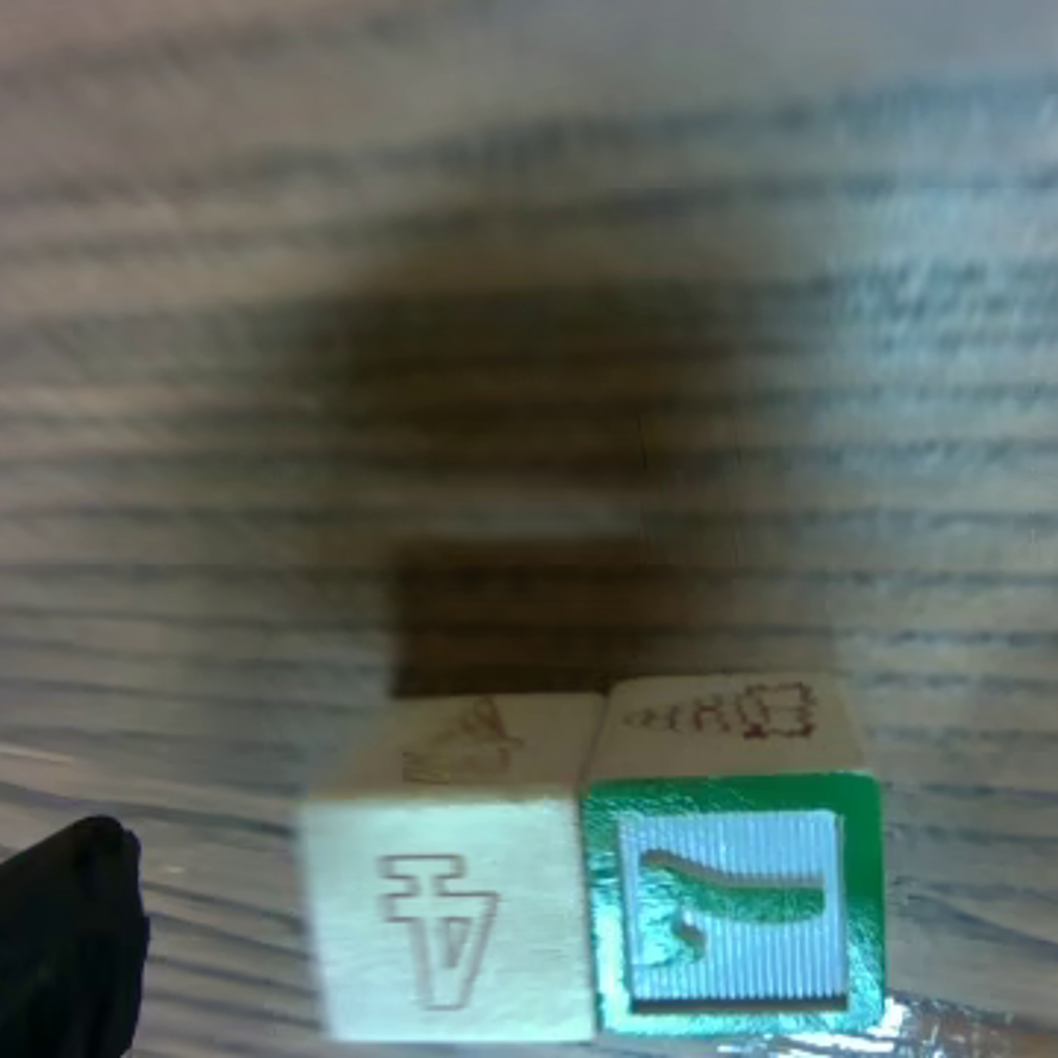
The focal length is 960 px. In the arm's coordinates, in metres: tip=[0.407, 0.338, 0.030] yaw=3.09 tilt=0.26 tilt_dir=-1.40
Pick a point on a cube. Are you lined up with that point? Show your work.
Cube: pixel (439, 824)
Spot straight below the gripper: (629, 858)
Error right in the image: about -0.020 m
Error up in the image: about 0.003 m
Image right, in the arm's axes = (cos(yaw), sin(yaw)) = (cos(3.09), sin(3.09)) = (-0.999, 0.052)
Image up, in the arm's axes = (-sin(yaw), cos(yaw)) = (-0.052, -0.999)
Move = error right * image right + error up * image up = -0.020 * (-0.999, 0.052) + 0.003 * (-0.052, -0.999) = (0.020, -0.004) m
Goal = tip + move = (0.407, 0.338) + (0.020, -0.004) = (0.427, 0.334) m
Length of the move = sqrt(0.020^2 + (-0.004)^2) = 0.02040 m
Lined up (within 0.02 m)? 0.02040 >= 0.02, so no
